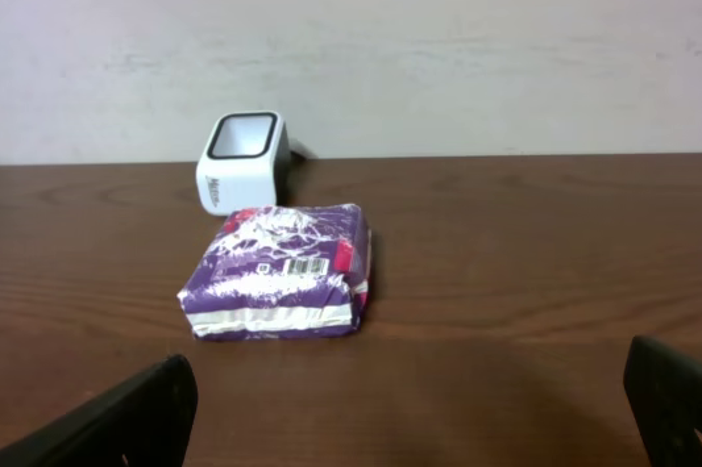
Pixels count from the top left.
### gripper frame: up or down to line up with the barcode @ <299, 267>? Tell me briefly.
It's down in the gripper's frame.

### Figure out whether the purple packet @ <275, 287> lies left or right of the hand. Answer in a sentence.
Aligning the TCP with the purple packet @ <275, 287> requires a shift to the left.

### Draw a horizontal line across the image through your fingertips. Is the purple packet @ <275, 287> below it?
Nope.

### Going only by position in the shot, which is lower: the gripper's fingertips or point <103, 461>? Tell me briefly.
Point <103, 461> is lower in the shot.

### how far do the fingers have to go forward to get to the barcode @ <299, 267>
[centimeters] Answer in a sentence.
Along where the gripper points, the separation between its tips and the barcode @ <299, 267> is 19.7 cm.

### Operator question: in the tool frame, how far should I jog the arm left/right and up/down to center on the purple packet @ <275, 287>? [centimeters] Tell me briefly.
It's 8.8 cm to the left and 9.1 cm down.

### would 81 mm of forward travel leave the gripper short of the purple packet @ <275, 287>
yep

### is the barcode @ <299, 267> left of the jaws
yep

